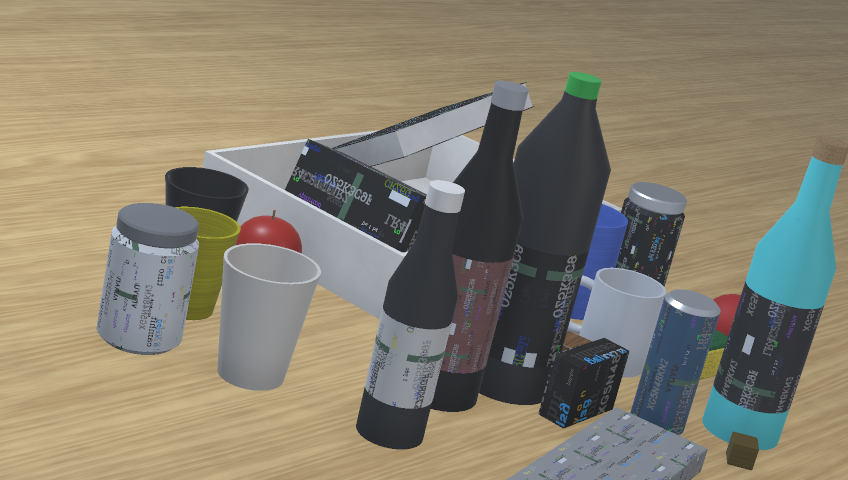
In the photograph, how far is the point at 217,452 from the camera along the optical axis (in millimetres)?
1273

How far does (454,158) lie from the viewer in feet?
6.598

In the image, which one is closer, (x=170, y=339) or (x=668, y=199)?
(x=170, y=339)

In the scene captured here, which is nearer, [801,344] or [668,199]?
[801,344]

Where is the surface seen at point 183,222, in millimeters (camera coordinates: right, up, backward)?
(-214, 16, -1395)

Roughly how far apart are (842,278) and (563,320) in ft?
2.336

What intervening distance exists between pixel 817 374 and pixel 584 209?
446 millimetres

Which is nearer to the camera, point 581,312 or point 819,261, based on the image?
point 819,261

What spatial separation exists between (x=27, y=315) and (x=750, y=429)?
0.683m

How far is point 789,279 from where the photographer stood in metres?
1.438

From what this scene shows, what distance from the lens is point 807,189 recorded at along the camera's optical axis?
1.436 meters

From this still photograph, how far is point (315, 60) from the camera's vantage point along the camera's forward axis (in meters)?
2.489

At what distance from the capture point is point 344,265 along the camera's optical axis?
5.300 ft

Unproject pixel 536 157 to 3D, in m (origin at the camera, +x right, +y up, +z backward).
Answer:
(0.101, 0.074, -1.406)

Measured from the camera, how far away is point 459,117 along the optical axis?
5.819 ft

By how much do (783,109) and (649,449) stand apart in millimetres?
1621

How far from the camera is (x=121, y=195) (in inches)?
69.27

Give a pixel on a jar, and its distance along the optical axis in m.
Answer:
(148,278), 1.372 m

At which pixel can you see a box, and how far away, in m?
[583, 382], 1.444 m
